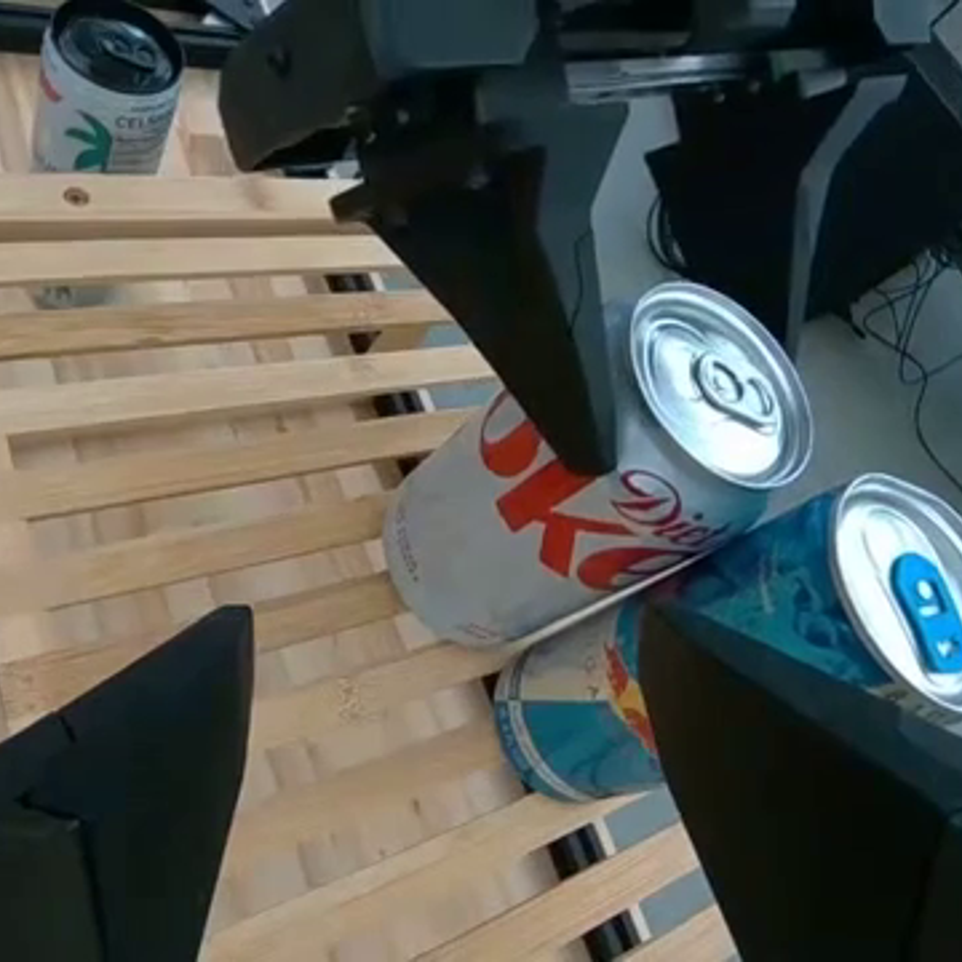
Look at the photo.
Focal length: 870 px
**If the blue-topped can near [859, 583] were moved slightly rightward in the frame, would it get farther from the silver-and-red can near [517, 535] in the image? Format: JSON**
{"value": "yes"}

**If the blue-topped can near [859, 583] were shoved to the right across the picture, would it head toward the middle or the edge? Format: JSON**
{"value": "the edge"}

